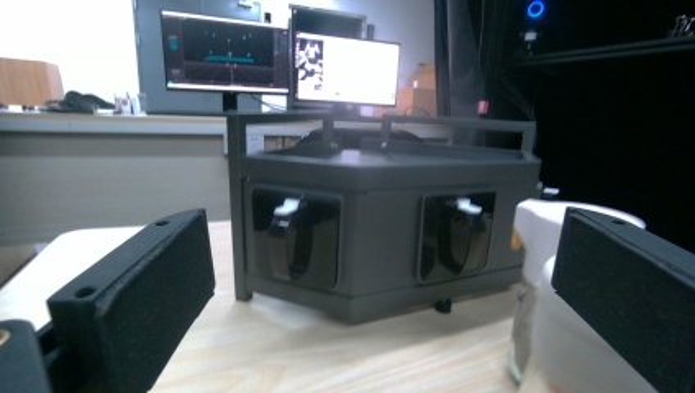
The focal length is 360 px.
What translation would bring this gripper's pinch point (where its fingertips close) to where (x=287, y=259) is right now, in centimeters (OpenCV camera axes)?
(-5.2, 3.7, 14.2)

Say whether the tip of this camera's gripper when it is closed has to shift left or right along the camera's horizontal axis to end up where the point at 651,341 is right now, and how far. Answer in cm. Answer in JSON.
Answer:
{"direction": "right", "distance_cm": 4.9}

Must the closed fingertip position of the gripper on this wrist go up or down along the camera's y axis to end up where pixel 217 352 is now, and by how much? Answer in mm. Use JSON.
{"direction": "down", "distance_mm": 103}

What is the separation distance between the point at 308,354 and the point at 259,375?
1.49 inches

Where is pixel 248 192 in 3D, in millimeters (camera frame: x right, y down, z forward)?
(-81, -4, 290)

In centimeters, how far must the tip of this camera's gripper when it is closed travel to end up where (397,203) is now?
16.3

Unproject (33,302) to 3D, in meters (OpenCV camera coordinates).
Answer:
(-0.274, 0.092, 0.309)

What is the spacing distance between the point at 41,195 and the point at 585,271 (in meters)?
1.781

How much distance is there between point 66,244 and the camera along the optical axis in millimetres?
447

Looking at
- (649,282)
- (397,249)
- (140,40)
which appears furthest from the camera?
(140,40)

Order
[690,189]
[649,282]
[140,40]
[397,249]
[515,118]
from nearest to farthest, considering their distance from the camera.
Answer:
[649,282], [397,249], [690,189], [515,118], [140,40]

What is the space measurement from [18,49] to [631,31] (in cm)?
385.4

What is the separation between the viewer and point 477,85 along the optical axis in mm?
1610

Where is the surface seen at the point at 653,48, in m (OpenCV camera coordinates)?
(0.943, -0.461, 1.092)

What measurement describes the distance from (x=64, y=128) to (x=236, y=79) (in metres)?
0.807

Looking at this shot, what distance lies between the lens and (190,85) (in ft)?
5.858

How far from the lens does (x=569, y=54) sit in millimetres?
1324

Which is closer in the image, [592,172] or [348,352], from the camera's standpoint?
[348,352]

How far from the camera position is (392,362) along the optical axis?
249 millimetres

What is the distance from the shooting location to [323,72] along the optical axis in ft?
6.433

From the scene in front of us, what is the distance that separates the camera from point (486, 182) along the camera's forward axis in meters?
0.303

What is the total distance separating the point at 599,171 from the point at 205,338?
1.506 m

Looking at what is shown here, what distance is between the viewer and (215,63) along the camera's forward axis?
1.803 meters

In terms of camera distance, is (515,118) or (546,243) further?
(515,118)

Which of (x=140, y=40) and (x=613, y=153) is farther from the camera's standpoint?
(x=140, y=40)

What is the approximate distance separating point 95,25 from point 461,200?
141.80 inches

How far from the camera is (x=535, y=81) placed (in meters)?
1.551
